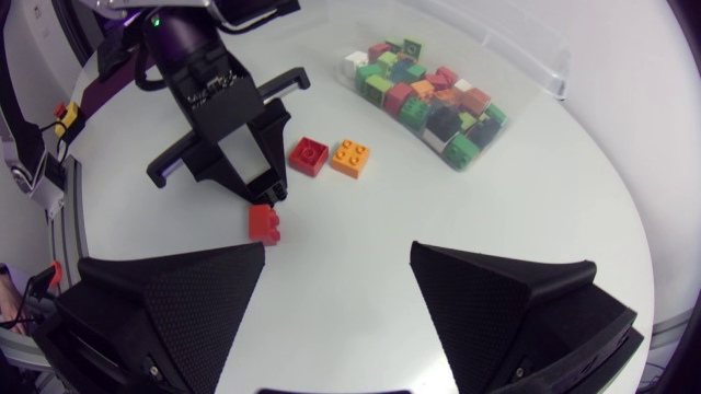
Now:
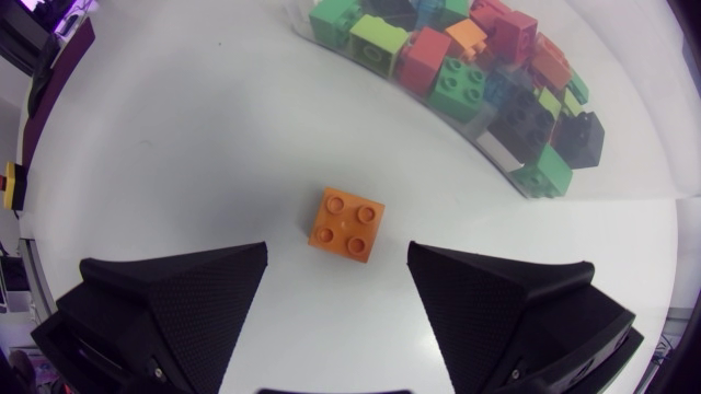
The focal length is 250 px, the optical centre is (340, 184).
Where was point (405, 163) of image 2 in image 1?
[385, 144]
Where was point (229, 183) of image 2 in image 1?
[293, 140]
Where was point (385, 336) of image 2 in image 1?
[366, 226]
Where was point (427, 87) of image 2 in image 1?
[397, 109]
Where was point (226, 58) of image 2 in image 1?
hidden
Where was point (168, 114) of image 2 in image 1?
hidden
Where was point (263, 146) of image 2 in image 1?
[315, 127]
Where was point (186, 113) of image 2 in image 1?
hidden
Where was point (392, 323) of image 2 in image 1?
[371, 218]
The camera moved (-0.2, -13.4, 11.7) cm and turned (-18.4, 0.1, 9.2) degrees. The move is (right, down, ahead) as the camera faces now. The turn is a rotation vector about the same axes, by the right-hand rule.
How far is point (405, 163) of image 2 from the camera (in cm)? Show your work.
Same point in image 1: (385, 144)
Lens distortion: small
With the camera's turn undone = (385, 144) rotated by (18.4, -0.1, -9.2) degrees = (375, 46)
Disparity in y = 46 − 163 = -117 px
Pixels from centre = 46 − 184 = -138 px
Depth = (focal length × move down − pixels from centre × move ahead) / disparity = (250 × (-13.4) − (-138) × 11.7) / (-117) = (-3350 − (-1614.6)) / (-117) = -1735.4 / (-117) = 14.8 cm
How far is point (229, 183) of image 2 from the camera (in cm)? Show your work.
Same point in image 1: (293, 140)
Lens distortion: too large to triangulate
Depth by eye ≈ 14.8 cm
